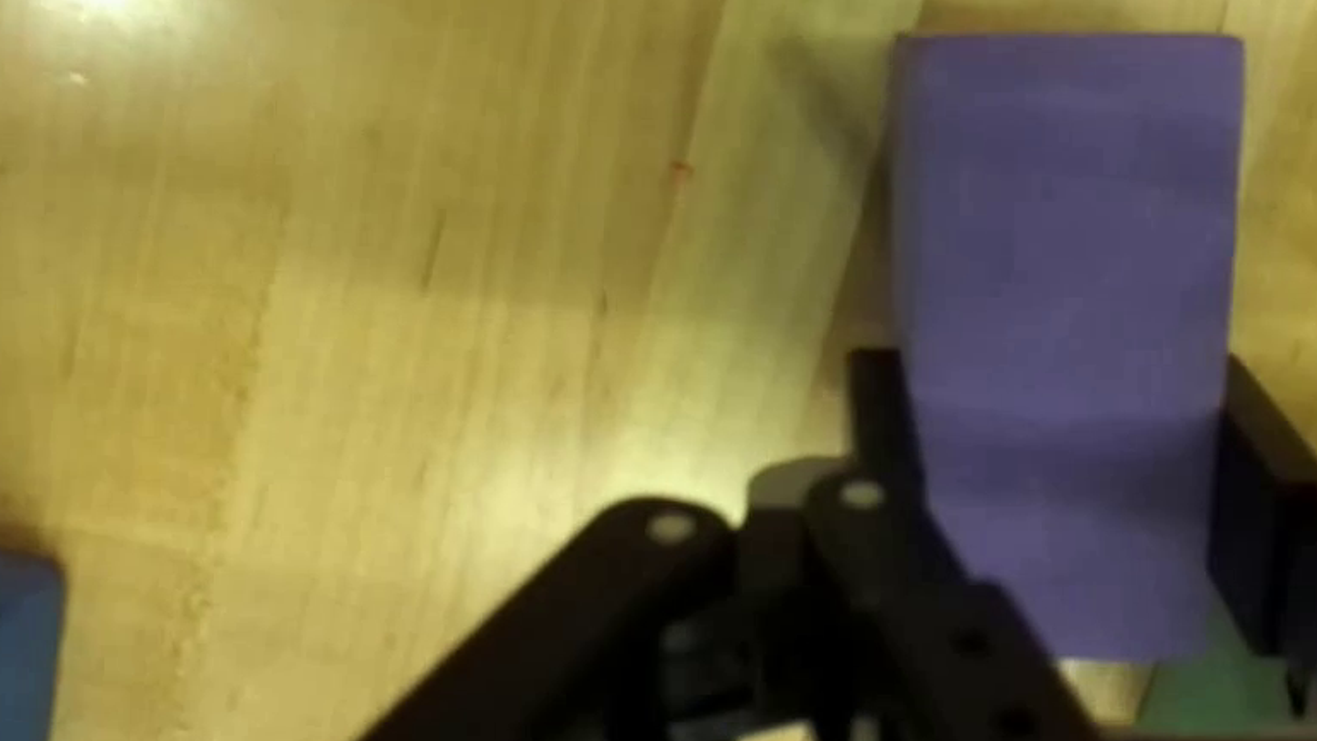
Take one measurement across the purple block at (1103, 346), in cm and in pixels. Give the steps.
Actual span ~ 4.0 cm
Opposite edges: (896, 337), (1226, 352)
Span in the image = sqrt((1226 - 896)**2 + (352 - 337)**2) = 330 px
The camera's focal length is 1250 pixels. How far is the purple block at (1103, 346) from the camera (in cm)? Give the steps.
Depth = focal length * actual span / span in the image = 1250 * 4.0 / 330 = 15.2 cm
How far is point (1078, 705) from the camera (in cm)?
9.0
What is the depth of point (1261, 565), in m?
0.139
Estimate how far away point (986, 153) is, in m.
0.145
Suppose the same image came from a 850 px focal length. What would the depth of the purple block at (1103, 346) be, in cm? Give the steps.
Depth = focal length * actual span / span in the image = 850 * 4.0 / 330 = 10.3 cm
